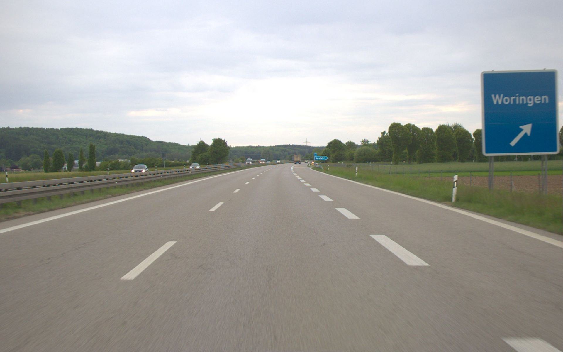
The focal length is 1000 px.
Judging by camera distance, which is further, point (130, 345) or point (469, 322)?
point (469, 322)

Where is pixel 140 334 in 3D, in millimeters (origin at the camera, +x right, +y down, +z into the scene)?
(-1237, 1425, 8909)

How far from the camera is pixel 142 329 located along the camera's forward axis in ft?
30.2

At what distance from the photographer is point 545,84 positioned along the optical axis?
121ft

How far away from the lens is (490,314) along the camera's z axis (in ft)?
33.1

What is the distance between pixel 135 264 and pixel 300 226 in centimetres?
897

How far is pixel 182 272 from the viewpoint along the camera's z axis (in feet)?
45.2

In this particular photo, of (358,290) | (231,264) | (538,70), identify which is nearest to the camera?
(358,290)

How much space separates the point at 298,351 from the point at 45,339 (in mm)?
2207

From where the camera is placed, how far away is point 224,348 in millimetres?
8294

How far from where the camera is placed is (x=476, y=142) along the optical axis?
37.1 m

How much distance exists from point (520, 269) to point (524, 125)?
77.0ft

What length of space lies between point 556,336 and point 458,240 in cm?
1049

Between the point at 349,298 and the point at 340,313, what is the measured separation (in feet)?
3.85

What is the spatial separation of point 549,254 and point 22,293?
9.03 metres

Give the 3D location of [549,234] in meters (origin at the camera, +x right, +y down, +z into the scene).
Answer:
(5.68, 1.30, 21.17)

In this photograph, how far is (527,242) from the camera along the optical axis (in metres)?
19.2

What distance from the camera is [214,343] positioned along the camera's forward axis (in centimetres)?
846

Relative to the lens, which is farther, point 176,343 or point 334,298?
point 334,298

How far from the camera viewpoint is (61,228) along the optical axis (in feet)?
74.2

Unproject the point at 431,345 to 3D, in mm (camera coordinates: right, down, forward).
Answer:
(1281, 1455, 8489)

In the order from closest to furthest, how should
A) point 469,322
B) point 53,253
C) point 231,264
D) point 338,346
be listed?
1. point 338,346
2. point 469,322
3. point 231,264
4. point 53,253

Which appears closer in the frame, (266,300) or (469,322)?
(469,322)
